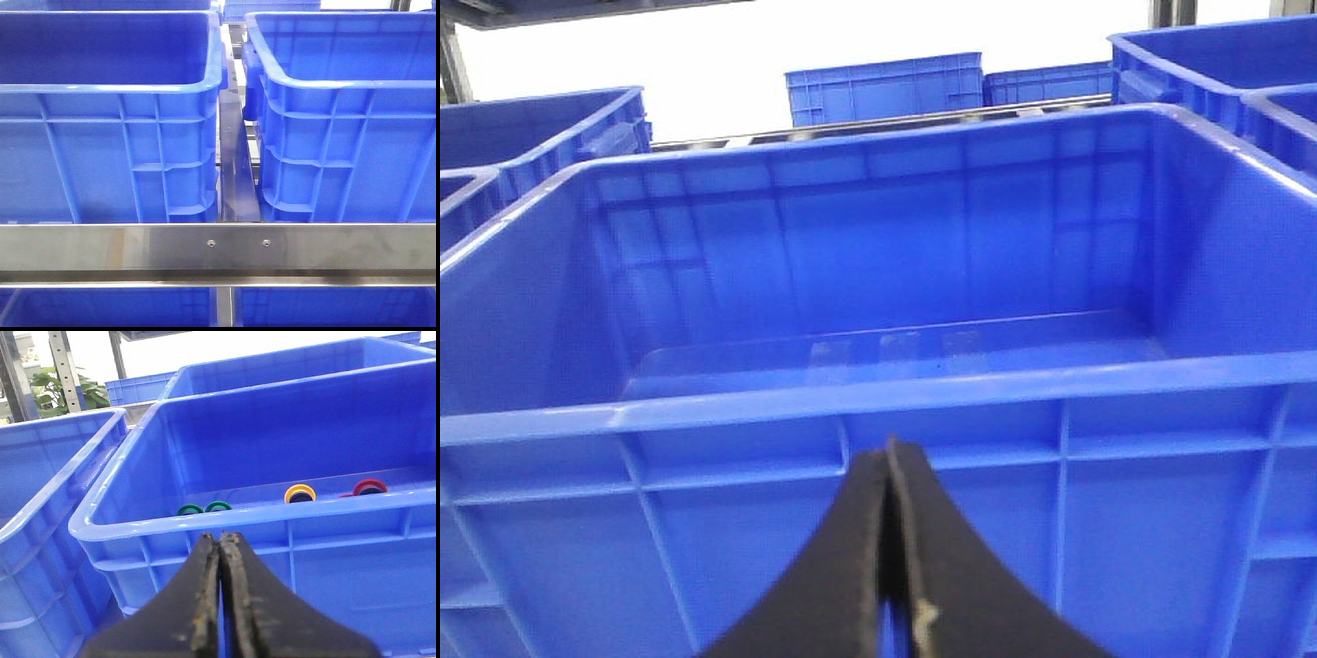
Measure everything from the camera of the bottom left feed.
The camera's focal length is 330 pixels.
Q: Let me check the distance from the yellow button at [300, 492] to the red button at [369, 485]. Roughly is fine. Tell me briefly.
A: Roughly 8 centimeters.
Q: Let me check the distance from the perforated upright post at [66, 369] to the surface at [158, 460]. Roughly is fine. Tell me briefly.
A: Roughly 97 centimeters.
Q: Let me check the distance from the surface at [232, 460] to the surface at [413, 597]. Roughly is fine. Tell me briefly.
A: Roughly 32 centimeters.
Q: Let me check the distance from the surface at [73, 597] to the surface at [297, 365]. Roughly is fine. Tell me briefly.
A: Roughly 64 centimeters.
